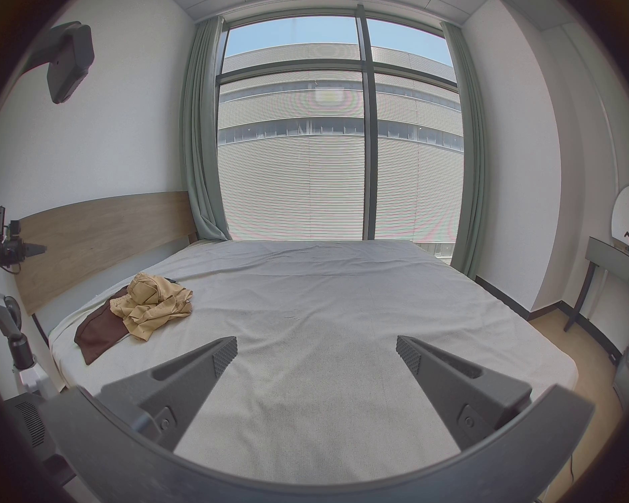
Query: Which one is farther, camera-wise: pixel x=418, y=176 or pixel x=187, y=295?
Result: pixel x=418, y=176
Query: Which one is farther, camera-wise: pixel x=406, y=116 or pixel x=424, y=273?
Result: pixel x=406, y=116
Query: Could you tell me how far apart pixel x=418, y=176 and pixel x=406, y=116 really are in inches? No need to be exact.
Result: 22 inches
